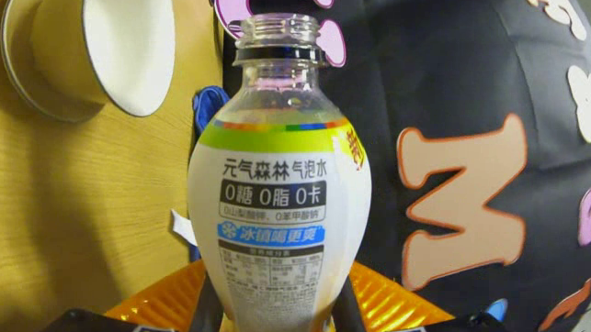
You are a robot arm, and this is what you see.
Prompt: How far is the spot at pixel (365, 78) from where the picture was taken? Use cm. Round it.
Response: Maybe 61 centimetres.

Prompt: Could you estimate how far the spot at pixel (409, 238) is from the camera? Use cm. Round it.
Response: About 56 centimetres from the camera.

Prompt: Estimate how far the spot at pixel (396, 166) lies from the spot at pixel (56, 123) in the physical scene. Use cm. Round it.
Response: That's roughly 56 centimetres.

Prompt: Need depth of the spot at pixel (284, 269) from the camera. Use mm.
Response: That's 80 millimetres.

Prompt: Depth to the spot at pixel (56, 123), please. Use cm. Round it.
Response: 14 centimetres.

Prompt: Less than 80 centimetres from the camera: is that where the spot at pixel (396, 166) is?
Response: yes

